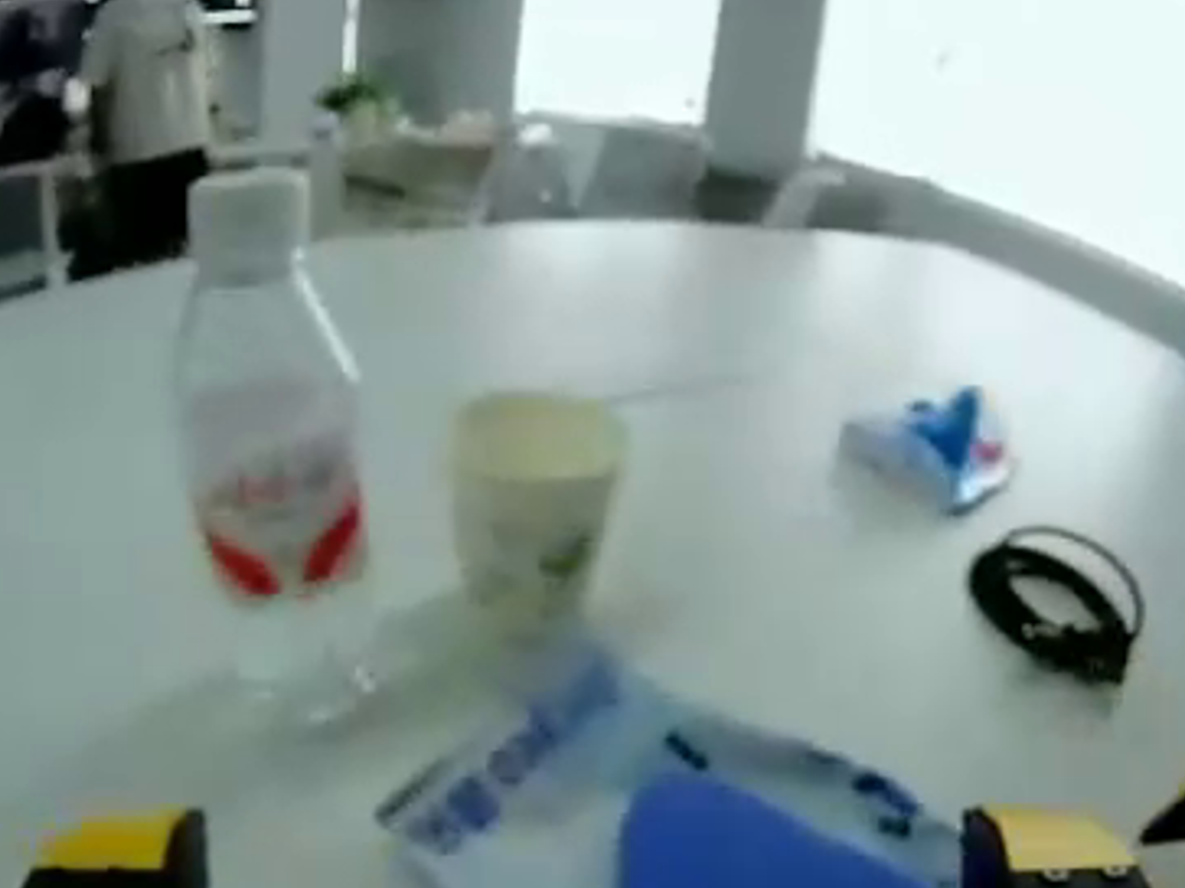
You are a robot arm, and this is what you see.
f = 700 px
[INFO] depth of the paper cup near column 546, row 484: 22 cm
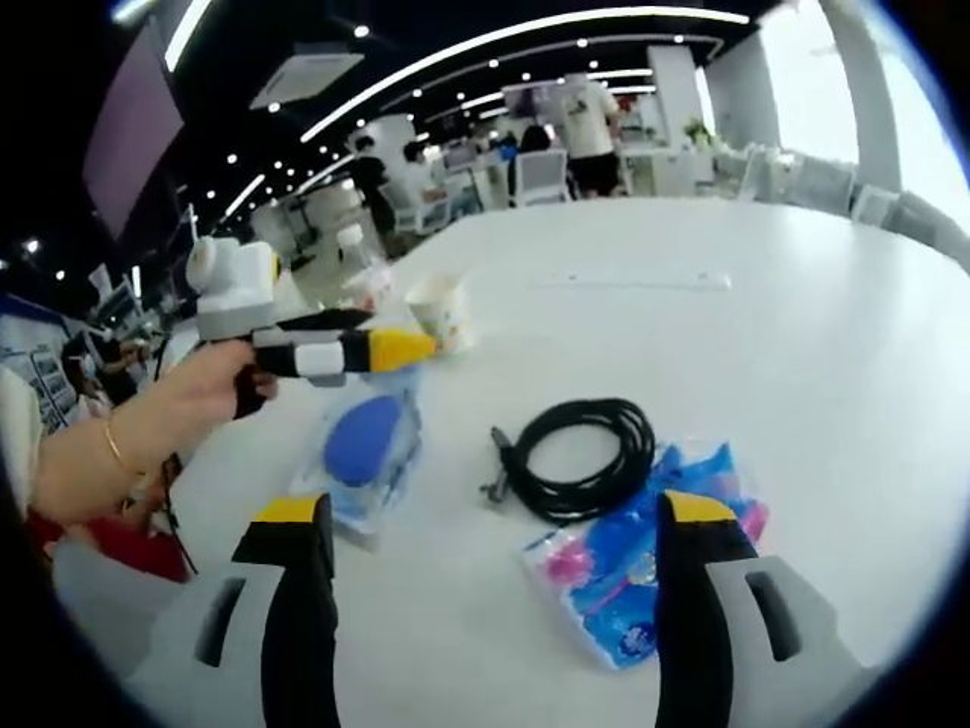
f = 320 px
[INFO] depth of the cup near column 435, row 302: 33 cm
